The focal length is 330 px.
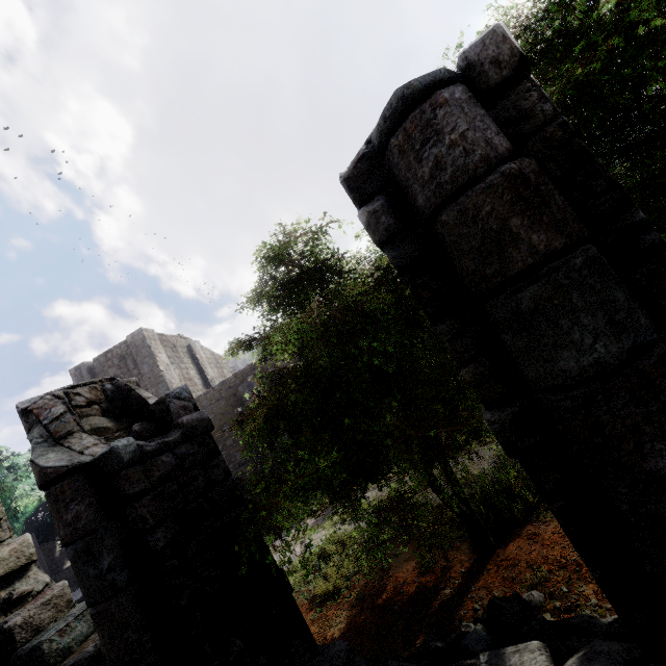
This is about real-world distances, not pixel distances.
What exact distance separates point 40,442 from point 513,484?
8.88 m

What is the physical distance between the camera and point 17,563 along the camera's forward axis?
5340mm

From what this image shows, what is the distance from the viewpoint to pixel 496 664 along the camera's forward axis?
3.02 metres

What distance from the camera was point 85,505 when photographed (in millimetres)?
3340

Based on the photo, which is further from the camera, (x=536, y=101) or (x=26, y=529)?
(x=26, y=529)

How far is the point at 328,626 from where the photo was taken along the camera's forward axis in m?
7.23

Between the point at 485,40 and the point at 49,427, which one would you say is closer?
the point at 485,40

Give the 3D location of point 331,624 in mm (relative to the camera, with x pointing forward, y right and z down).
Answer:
(7246, -34, 6352)

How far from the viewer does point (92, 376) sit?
73.6 feet

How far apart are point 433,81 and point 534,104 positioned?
2.09 ft

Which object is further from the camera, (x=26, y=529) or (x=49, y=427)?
(x=26, y=529)

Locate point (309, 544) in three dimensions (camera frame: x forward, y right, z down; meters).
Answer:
(3.77, -0.27, 2.40)

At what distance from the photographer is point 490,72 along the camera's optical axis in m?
2.07

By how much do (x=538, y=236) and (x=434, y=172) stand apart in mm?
696

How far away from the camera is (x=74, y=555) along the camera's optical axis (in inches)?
128

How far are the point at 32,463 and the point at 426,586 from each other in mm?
7180

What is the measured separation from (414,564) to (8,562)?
7667 mm

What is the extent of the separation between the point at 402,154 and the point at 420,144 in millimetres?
138

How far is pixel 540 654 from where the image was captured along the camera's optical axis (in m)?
2.90

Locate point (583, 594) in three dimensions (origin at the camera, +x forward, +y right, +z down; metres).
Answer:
(4.93, 3.71, 3.88)

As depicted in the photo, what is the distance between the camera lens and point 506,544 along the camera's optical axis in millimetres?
6805

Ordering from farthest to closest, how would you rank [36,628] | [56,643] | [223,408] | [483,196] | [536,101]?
[223,408], [36,628], [56,643], [536,101], [483,196]

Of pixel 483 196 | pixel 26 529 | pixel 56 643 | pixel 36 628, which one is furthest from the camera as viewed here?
pixel 26 529
